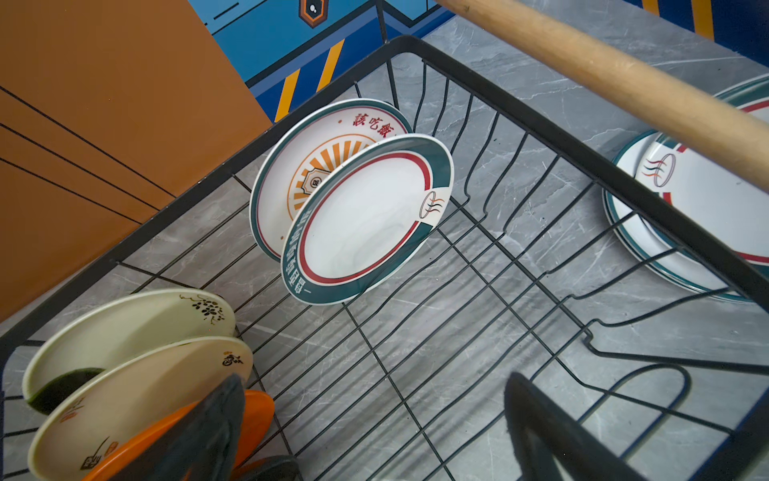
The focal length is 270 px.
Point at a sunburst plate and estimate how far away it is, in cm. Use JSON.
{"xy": [291, 174], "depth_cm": 22.8}
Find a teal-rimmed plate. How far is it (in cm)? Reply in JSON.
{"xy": [365, 221], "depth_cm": 25.1}
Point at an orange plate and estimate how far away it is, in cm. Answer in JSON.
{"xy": [257, 416], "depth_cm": 25.2}
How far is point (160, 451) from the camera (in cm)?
6.1
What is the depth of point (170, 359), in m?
0.232
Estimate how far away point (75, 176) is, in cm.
36.3
